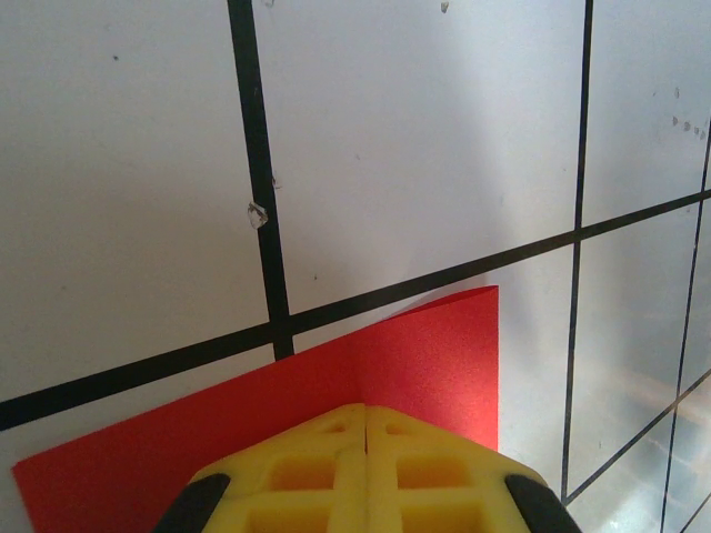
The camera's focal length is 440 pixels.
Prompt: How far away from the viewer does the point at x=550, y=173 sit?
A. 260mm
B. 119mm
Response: B

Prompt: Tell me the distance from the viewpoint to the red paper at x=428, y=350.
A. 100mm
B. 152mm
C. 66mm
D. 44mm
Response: A

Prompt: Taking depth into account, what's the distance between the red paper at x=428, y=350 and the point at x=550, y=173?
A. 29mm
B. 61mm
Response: B

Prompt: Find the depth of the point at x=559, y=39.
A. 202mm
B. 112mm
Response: B

